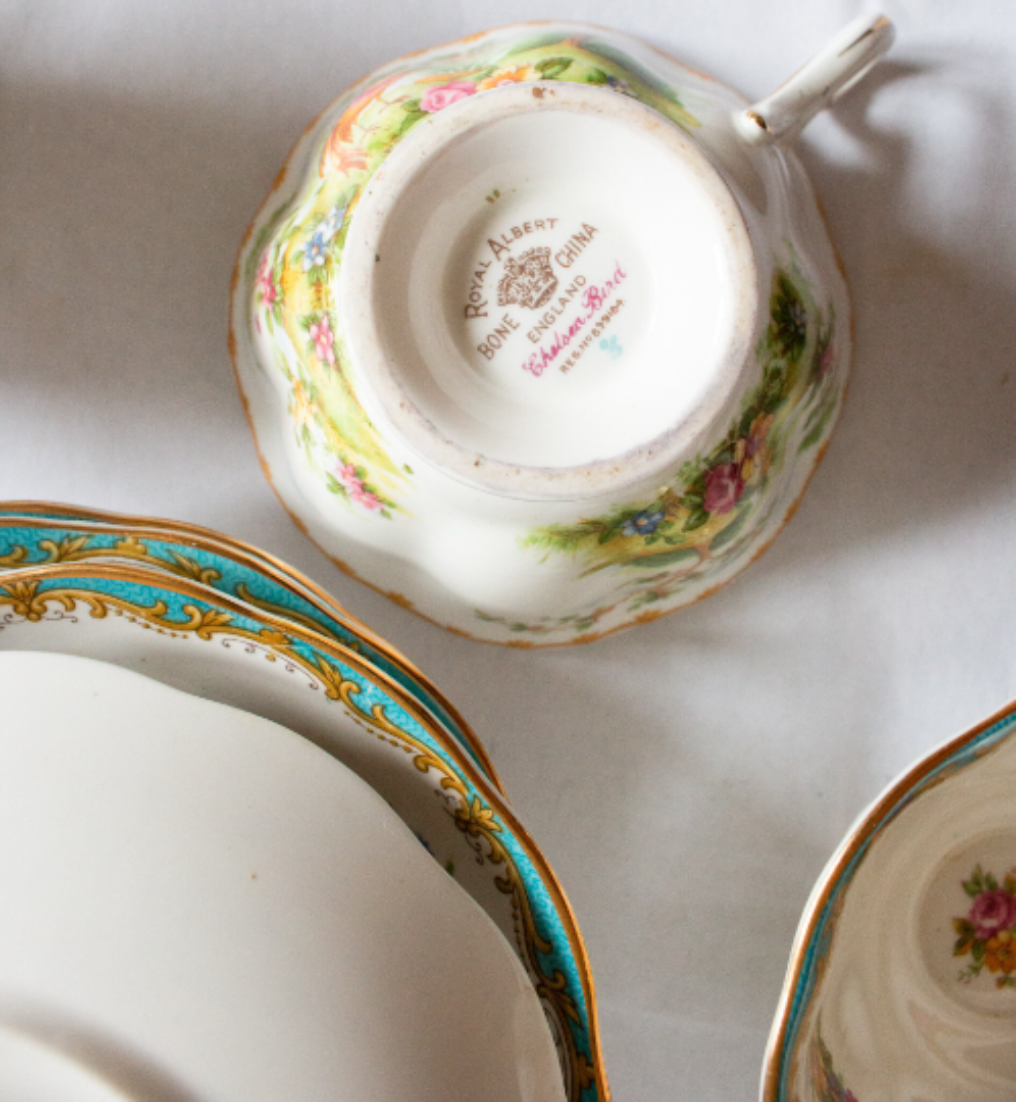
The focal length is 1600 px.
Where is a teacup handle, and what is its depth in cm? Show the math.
Pixel: (817, 82)
Opposite edges: (747, 139), (890, 23)
Span in the image = sqrt((890 - 747)^2 + (139 - 23)^2) = 184 px
Physical span: about 2.9 cm
Depth = focal length * physical span / span in the image = 1600 * 2.9 / 184 = 25.2 cm
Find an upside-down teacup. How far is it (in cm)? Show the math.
Pixel: (545, 325)
Opposite edges: (319, 539), (882, 19)
Span in the image = sqrt((882 - 319)^2 + (539 - 19)^2) = 766 px
Physical span: about 11.7 cm
Depth = focal length * physical span / span in the image = 1600 * 11.7 / 766 = 24.4 cm
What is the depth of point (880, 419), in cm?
28.4
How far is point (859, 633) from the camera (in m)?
0.281
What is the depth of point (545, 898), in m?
0.220
